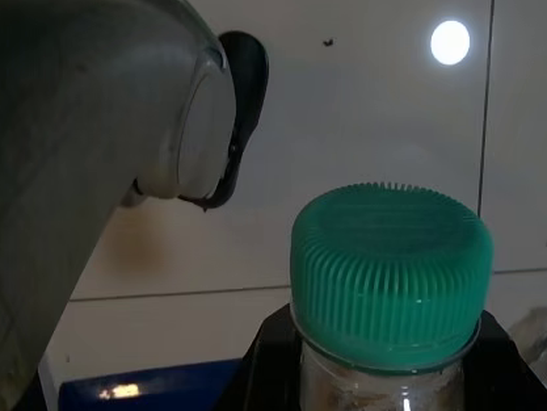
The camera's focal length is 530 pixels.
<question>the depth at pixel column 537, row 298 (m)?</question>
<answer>The camera is 0.701 metres from pixel column 537, row 298.</answer>
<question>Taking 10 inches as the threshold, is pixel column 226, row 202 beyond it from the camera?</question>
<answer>Yes.</answer>
